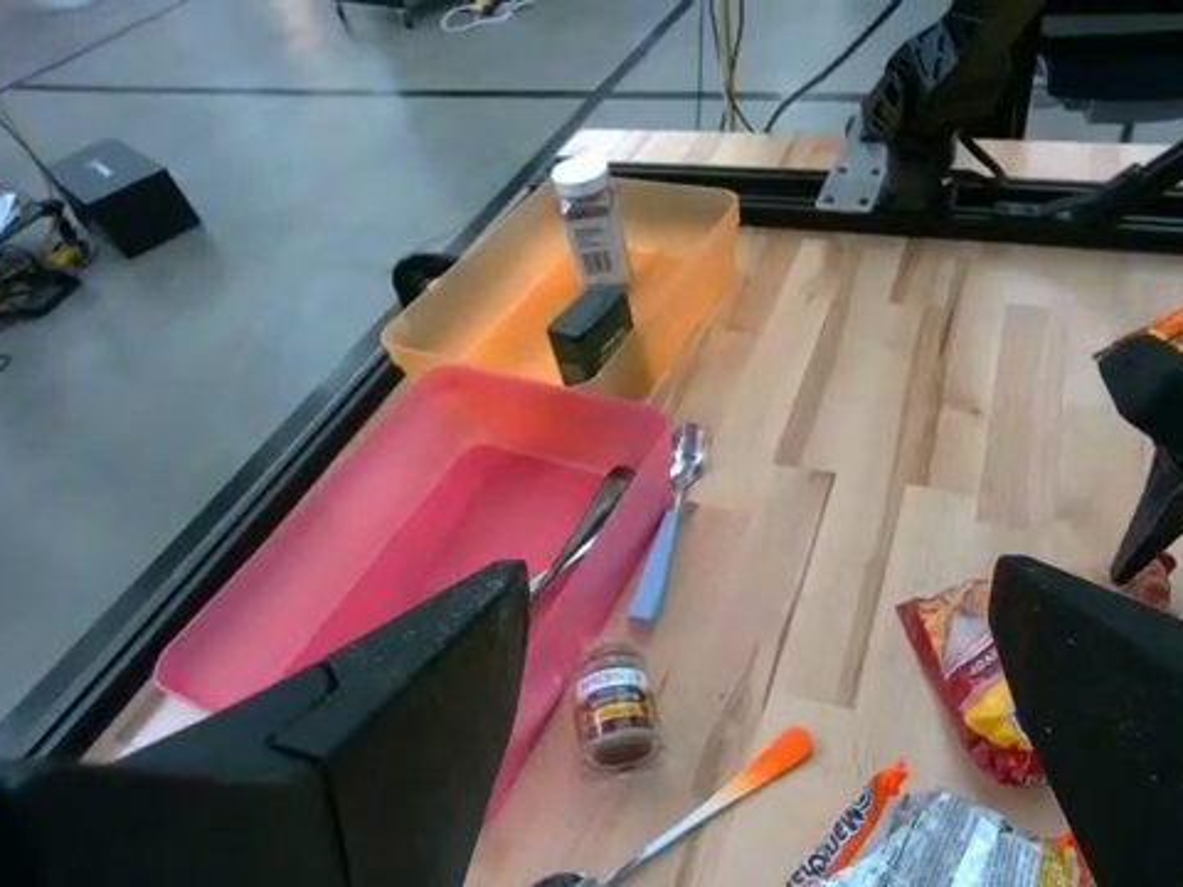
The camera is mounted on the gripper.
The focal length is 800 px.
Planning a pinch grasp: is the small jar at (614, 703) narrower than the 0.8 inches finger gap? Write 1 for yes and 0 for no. 0
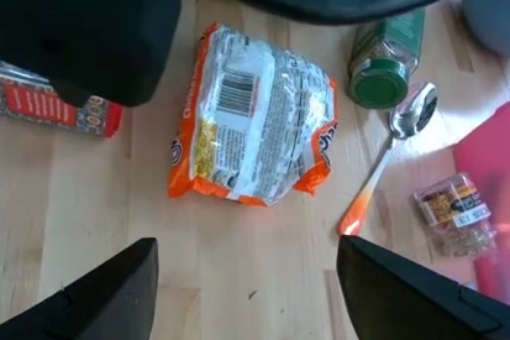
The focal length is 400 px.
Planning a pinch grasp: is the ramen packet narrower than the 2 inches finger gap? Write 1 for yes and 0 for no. 0
